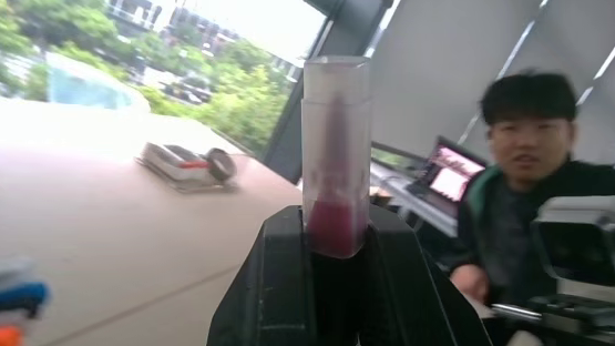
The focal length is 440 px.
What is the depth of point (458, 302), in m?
0.065
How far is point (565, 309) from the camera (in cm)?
24.7
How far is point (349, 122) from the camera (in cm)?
7.0
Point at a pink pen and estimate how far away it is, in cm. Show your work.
Pixel: (346, 190)
Edges: (336, 57), (336, 257)
Span in the image = 257 - 57 = 200 px
Physical span ~ 3.3 cm
Depth = focal length * physical span / span in the image = 440 * 3.3 / 200 = 7.3 cm
